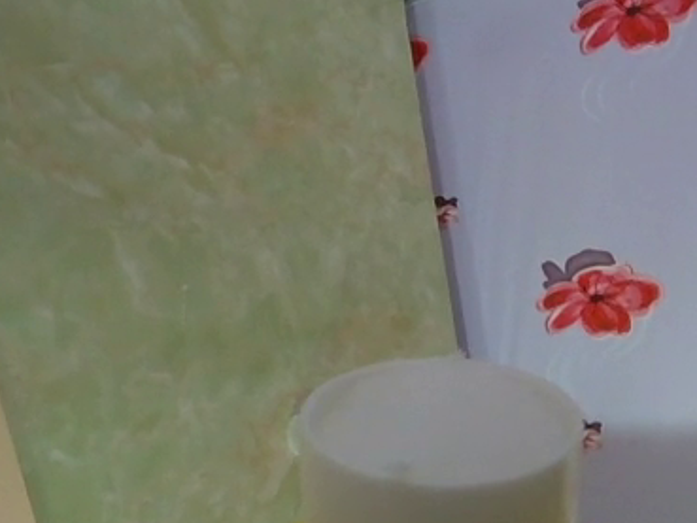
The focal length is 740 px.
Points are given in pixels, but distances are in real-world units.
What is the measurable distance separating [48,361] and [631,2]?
60.2 cm

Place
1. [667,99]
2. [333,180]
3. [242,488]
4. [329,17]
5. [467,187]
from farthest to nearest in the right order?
[467,187], [667,99], [329,17], [333,180], [242,488]

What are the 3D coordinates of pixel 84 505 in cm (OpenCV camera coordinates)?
(-12.0, 11.2, 34.9)

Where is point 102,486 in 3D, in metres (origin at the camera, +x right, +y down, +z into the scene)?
(-0.115, 0.106, 0.360)

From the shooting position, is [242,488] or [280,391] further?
[280,391]

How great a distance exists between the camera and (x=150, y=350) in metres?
0.400

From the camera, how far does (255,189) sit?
50.1 centimetres

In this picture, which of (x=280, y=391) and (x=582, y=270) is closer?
(x=280, y=391)

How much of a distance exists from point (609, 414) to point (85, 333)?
20.30 inches

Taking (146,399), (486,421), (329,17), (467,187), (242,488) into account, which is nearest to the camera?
(486,421)

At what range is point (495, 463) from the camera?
0.055 m

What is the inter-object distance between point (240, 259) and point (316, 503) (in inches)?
16.59

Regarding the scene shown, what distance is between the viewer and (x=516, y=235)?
74.7 cm

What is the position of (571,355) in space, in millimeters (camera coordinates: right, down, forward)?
(222, 94, 718)

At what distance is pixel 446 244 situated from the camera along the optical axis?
0.787m

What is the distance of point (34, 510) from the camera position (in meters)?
0.329

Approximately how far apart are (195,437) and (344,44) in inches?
14.60

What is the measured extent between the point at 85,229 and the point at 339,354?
224 mm

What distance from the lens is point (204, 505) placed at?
0.411 metres

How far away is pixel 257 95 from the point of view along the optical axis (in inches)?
20.58

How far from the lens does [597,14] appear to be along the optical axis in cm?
70.3

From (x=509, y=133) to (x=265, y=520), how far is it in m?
0.469
